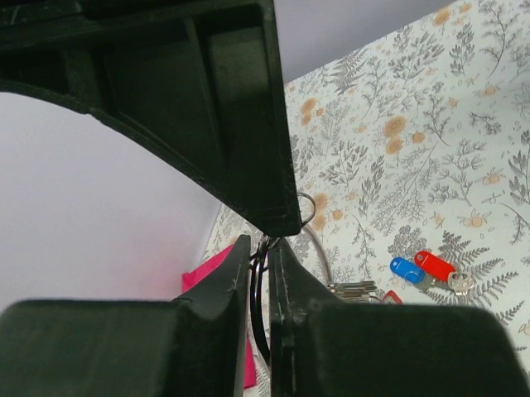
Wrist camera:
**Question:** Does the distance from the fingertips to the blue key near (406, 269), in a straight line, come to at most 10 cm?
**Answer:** No

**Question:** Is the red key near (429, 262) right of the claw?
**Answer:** Yes

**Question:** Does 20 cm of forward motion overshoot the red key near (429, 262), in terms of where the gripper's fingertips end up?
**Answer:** Yes

